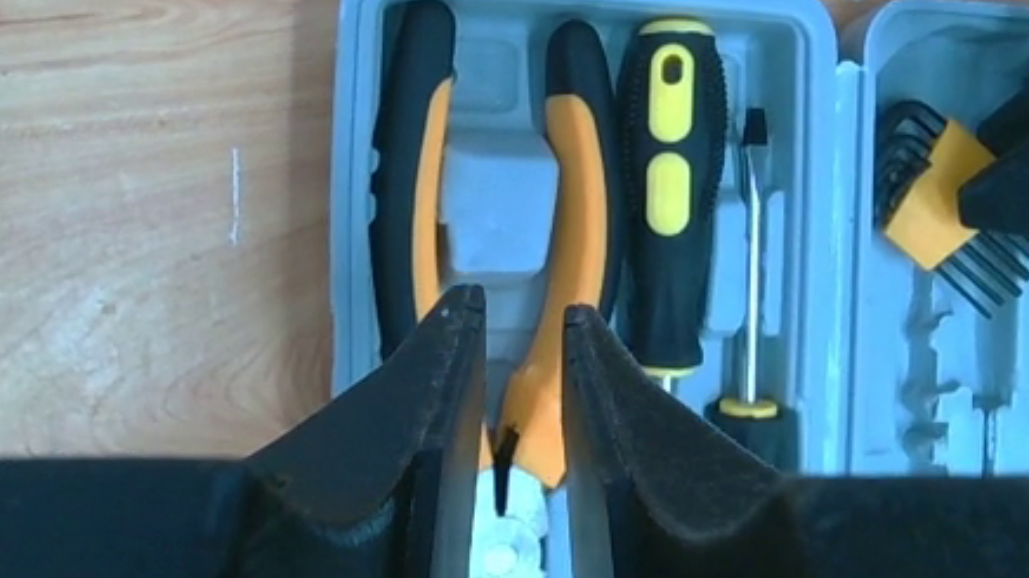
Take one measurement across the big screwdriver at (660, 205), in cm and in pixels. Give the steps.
Actual span ≈ 2.1 cm
Edge pixels: (628, 205), (713, 205)
Span in pixels = 713 − 628 = 85 px
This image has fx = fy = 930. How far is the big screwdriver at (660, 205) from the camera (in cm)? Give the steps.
Depth = focal length × actual span / span in pixels = 930 × 2.1 / 85 = 23.0 cm
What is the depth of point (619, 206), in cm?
21.2
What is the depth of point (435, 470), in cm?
8.5
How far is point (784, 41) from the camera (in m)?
0.227
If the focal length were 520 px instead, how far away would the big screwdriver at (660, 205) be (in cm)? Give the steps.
Depth = focal length × actual span / span in pixels = 520 × 2.1 / 85 = 12.8 cm
